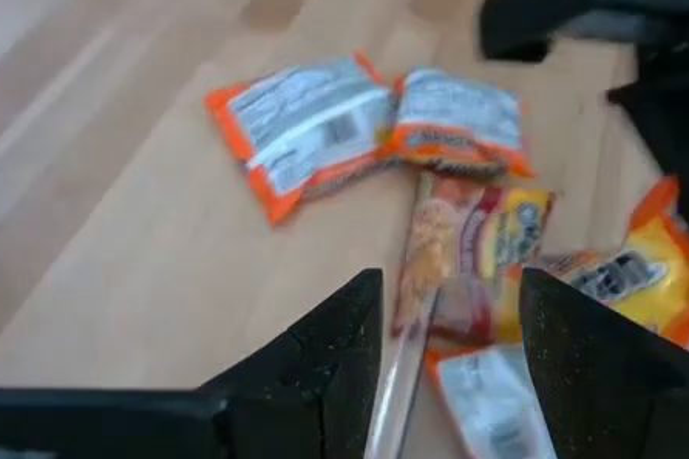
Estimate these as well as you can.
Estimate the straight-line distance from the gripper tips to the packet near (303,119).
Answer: Distance is 12.6in.
